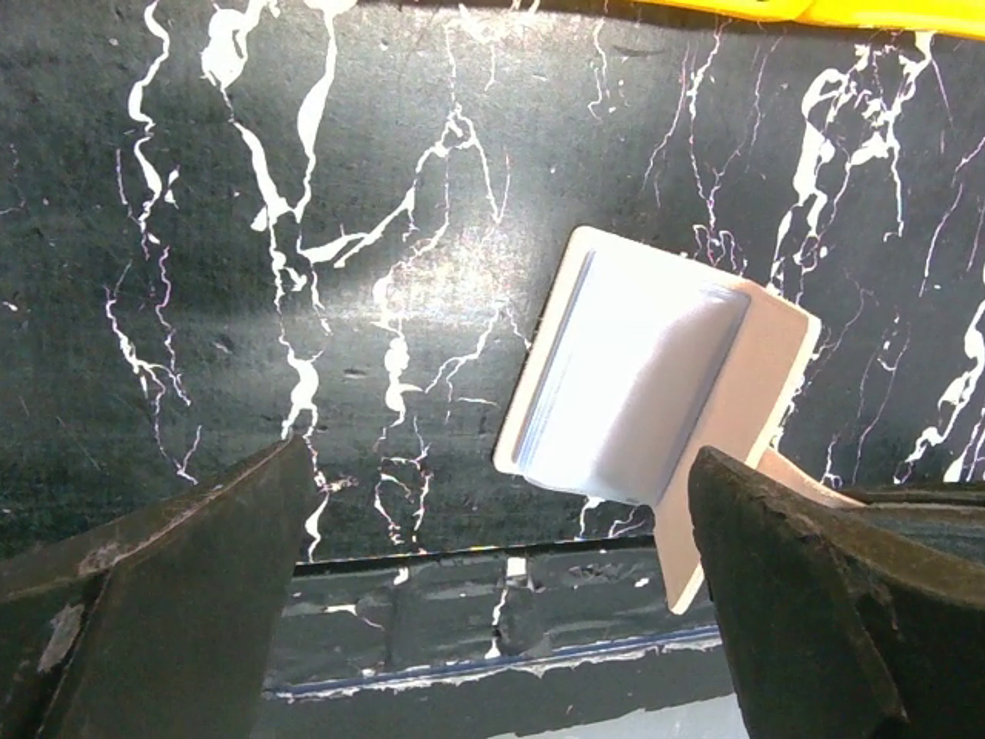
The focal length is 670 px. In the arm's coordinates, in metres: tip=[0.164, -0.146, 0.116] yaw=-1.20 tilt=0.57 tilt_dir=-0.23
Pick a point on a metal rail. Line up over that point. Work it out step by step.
Metal rail: pixel (511, 608)
Going straight down, the gripper lands at: (400, 314)
Error right in the image ≈ 0.045 m
Error up in the image ≈ -0.154 m
Image right, in the arm's axes = (cos(yaw), sin(yaw)) = (cos(-1.20), sin(-1.20)) = (0.362, -0.932)
Image up, in the arm's axes = (-sin(yaw), cos(yaw)) = (0.932, 0.362)
Move = error right * image right + error up * image up = 0.045 * (0.362, -0.932) + (-0.154) * (0.932, 0.362) = (-0.127, -0.098) m
Goal = tip + move = (0.164, -0.146) + (-0.127, -0.098) = (0.037, -0.244) m
Length of the move = sqrt((-0.127)^2 + (-0.098)^2) = 0.160 m
Lined up to begin with (within 0.02 m)? 0.160 >= 0.02, so no
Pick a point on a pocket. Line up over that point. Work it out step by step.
Pocket: pixel (560, 371)
Going straight down, the gripper lands at: (400, 314)
Error right in the image ≈ 0.062 m
Error up in the image ≈ -0.029 m
Image right, in the arm's axes = (cos(yaw), sin(yaw)) = (cos(-1.20), sin(-1.20)) = (0.362, -0.932)
Image up, in the arm's axes = (-sin(yaw), cos(yaw)) = (0.932, 0.362)
Move = error right * image right + error up * image up = 0.062 * (0.362, -0.932) + (-0.029) * (0.932, 0.362) = (-0.005, -0.068) m
Goal = tip + move = (0.164, -0.146) + (-0.005, -0.068) = (0.159, -0.214) m
Length of the move = sqrt((-0.005)^2 + (-0.068)^2) = 0.068 m
Lined up to begin with (within 0.02 m)? 0.068 >= 0.02, so no
